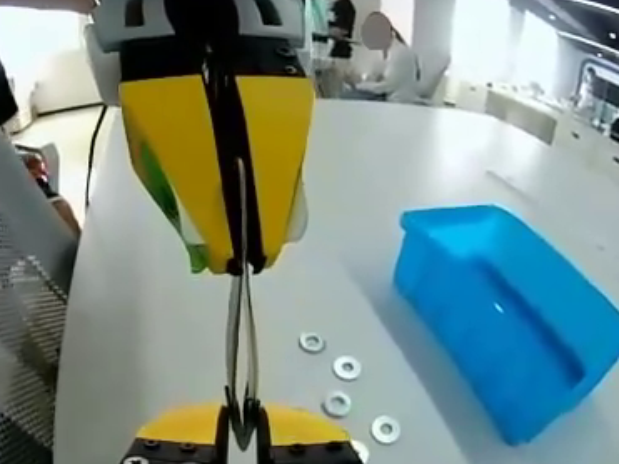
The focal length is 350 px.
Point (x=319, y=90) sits 2348 mm from the camera.
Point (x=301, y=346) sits 197 mm from the camera.
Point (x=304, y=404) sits 164 mm from the camera.
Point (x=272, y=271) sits 253 mm from the camera.
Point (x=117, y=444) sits 124 mm from the camera.
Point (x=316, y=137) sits 546 mm from the camera.
